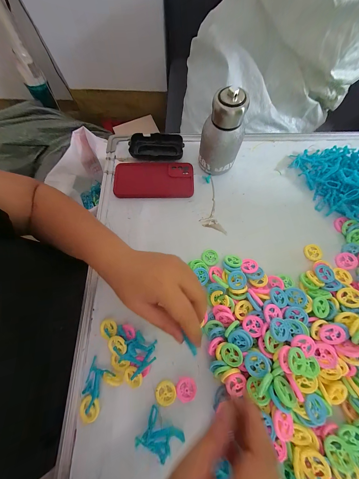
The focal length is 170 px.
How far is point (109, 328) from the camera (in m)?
0.269
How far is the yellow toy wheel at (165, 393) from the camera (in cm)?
25.0
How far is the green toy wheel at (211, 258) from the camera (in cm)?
30.8
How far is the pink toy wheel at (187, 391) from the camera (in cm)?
24.9
